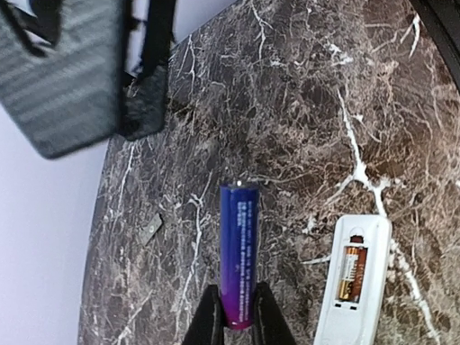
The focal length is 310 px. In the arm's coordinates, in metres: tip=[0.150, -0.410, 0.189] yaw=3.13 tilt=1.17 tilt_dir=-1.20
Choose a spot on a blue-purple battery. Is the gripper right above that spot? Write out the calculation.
Blue-purple battery: at (239, 252)
Where the gripper would land: (381, 294)
Gap right in the image ≈ 0.019 m, after correcting for the viewing angle (in raw pixels, the point is left of the landing spot)
Gap up in the image ≈ 0.009 m
Image right, in the arm's axes = (cos(yaw), sin(yaw)) = (cos(3.13), sin(3.13)) = (-1.000, 0.012)
Image up, in the arm's axes = (-sin(yaw), cos(yaw)) = (-0.012, -1.000)
Move = gap right * image right + gap up * image up = 0.019 * (-1.000, 0.012) + 0.009 * (-0.012, -1.000) = (-0.019, -0.009) m
Target = tip + move = (0.150, -0.410) + (-0.019, -0.009) = (0.131, -0.419) m
Distance to move = sqrt((-0.019)^2 + (-0.009)^2) = 0.021 m
Lined up (within 0.02 m)? 0.021 >= 0.02, so no
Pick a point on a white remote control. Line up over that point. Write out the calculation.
White remote control: at (353, 279)
Where the gripper would land: (381, 294)
Gap right in the image ≈ -0.021 m
Gap up in the image ≈ 0.017 m
Image right, in the arm's axes = (cos(yaw), sin(yaw)) = (cos(3.13), sin(3.13)) = (-1.000, 0.012)
Image up, in the arm's axes = (-sin(yaw), cos(yaw)) = (-0.012, -1.000)
Move = gap right * image right + gap up * image up = -0.021 * (-1.000, 0.012) + 0.017 * (-0.012, -1.000) = (0.021, -0.017) m
Target = tip + move = (0.150, -0.410) + (0.021, -0.017) = (0.171, -0.427) m
Distance to move = sqrt(0.021^2 + (-0.017)^2) = 0.027 m
Lined up before the move (within 0.02 m)? 0.027 >= 0.02, so no
